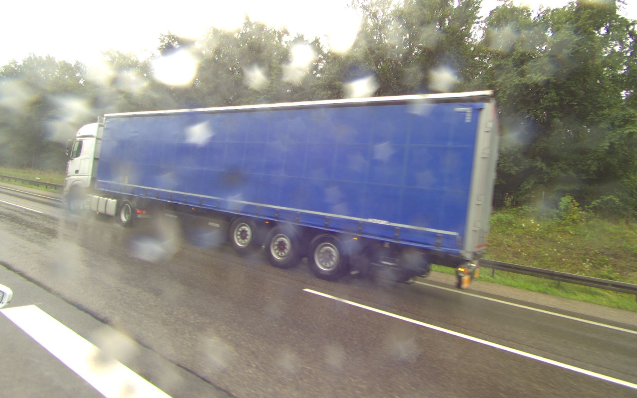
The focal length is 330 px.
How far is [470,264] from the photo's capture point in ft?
20.0

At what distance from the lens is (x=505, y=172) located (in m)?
5.58

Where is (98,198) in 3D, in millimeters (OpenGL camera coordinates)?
(-8591, 339, -12702)

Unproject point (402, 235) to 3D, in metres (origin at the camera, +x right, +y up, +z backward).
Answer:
(1.61, -0.51, -6.42)

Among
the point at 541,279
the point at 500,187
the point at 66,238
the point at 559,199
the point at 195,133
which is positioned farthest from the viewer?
the point at 559,199

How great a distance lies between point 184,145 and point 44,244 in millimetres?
4343

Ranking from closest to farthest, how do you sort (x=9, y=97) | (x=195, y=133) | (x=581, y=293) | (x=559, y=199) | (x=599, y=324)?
(x=599, y=324)
(x=195, y=133)
(x=581, y=293)
(x=559, y=199)
(x=9, y=97)

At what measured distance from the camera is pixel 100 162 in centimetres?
1278

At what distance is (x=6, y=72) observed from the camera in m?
50.8

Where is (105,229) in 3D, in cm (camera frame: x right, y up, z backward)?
(-670, -66, -1020)

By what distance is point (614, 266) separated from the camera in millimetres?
11906

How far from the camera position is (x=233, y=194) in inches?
346

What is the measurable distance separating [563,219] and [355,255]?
40.4 ft

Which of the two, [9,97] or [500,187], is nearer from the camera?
[500,187]

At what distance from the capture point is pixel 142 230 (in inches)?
435

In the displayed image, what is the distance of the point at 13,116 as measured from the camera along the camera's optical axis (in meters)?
52.9

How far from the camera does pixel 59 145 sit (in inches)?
1944

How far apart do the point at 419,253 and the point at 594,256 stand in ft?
33.4

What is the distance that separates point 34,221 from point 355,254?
400 inches

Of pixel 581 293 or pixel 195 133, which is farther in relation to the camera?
pixel 581 293

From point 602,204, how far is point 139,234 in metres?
20.7

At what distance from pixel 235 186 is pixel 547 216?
13.9 meters

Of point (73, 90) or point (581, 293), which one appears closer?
point (581, 293)
